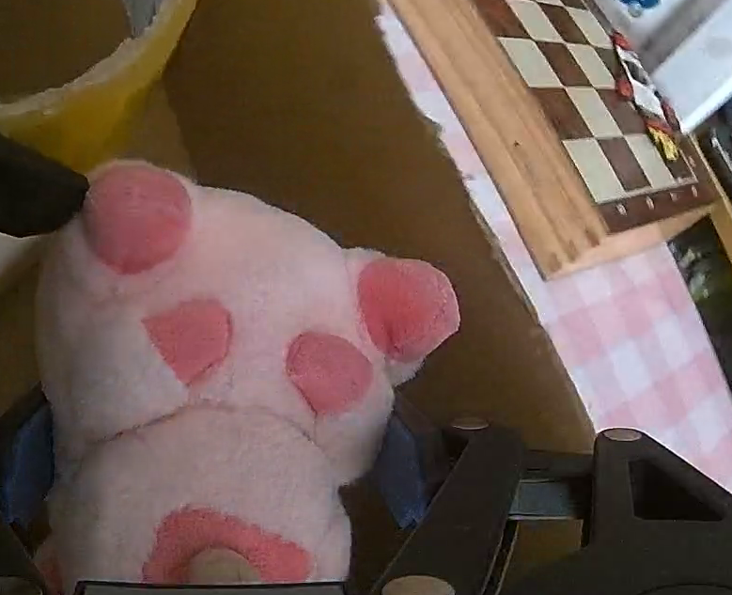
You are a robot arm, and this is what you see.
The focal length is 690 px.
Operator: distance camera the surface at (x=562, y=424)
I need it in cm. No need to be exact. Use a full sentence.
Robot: The surface at (x=562, y=424) appears at a camera distance of 14 centimetres.
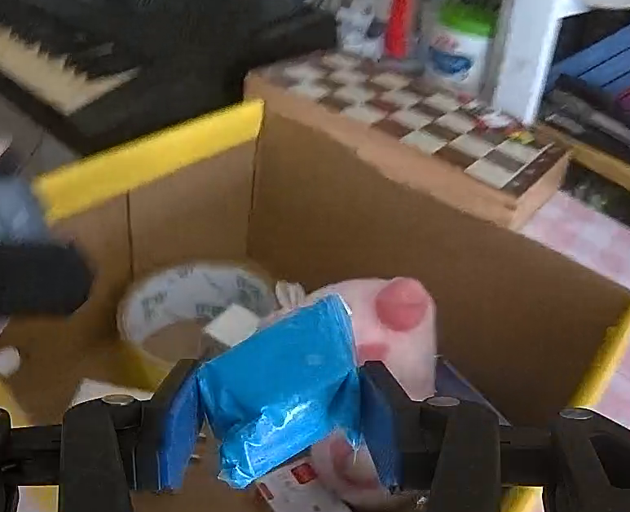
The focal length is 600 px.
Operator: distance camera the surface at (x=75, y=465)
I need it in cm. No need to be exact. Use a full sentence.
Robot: The surface at (x=75, y=465) appears at a camera distance of 7 centimetres.
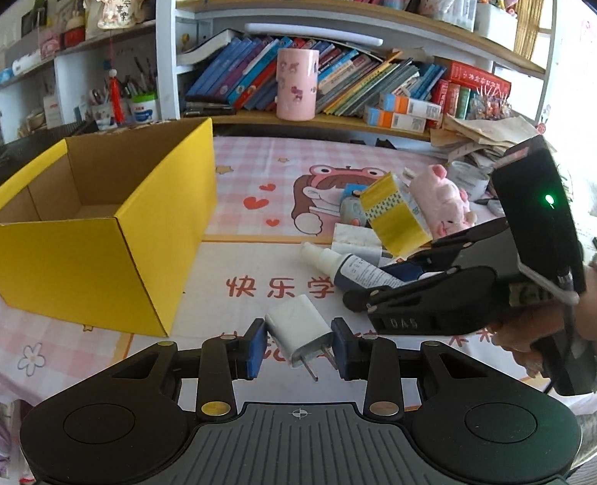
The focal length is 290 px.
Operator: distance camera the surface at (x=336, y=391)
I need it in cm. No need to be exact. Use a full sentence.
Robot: The surface at (x=336, y=391) appears at a camera distance of 18 centimetres.
